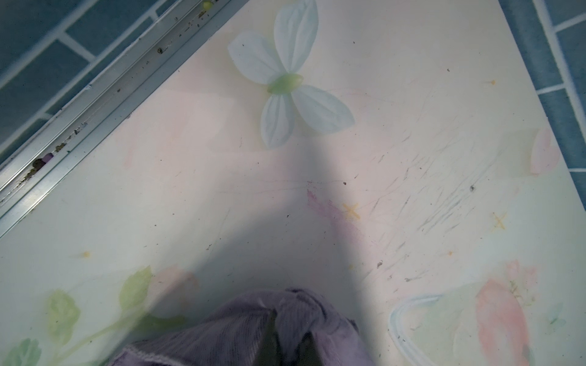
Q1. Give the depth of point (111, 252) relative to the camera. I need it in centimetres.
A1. 16.5

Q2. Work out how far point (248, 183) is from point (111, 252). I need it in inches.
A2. 4.7

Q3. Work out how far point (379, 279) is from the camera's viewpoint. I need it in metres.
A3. 0.218

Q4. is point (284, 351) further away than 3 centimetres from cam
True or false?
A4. true

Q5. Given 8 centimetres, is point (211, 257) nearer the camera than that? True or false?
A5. false

